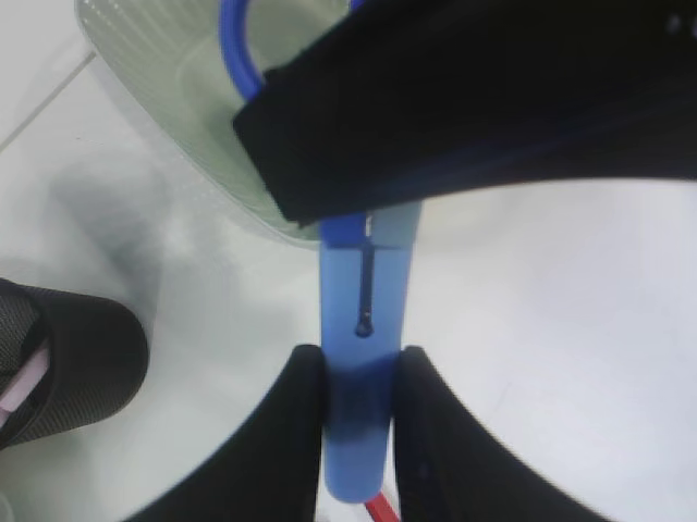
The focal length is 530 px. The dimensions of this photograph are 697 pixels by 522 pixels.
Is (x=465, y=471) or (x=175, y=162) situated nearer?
(x=465, y=471)

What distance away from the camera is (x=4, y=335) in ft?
1.043

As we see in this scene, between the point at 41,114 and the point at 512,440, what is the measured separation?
0.379m

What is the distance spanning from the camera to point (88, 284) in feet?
1.161

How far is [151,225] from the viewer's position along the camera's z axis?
1.176 ft

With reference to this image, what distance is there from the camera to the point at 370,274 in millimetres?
98

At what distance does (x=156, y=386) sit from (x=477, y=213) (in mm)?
232

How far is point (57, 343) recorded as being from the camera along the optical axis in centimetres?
24.4

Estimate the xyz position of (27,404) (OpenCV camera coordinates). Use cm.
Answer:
(-14.2, 7.1, 23.8)

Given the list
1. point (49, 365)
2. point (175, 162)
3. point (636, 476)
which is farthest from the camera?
point (175, 162)

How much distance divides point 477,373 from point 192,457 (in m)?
0.182

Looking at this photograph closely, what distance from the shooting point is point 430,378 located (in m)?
0.100

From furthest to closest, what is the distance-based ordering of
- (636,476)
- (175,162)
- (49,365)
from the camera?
(175,162), (636,476), (49,365)

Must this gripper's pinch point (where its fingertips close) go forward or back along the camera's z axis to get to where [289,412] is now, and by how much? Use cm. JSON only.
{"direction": "back", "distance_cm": 3.2}

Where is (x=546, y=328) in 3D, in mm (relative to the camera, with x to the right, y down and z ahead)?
(122, 53, 333)

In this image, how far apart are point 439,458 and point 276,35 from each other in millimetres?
357

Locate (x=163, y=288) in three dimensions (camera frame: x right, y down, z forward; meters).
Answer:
(-0.121, 0.030, 0.350)

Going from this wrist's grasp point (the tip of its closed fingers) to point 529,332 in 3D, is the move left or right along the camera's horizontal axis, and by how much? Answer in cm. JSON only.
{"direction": "right", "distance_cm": 11.0}

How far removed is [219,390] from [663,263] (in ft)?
0.945

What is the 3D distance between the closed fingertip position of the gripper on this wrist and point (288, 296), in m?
0.228

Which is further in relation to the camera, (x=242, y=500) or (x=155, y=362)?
(x=155, y=362)

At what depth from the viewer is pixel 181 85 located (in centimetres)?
37.1

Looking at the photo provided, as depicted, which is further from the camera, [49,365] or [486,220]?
[486,220]

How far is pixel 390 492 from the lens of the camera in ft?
1.047

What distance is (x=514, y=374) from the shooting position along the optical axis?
329mm

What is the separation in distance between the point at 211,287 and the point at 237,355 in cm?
4.7

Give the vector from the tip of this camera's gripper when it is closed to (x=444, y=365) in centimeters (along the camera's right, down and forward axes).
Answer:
(5.7, 4.4, 21.1)
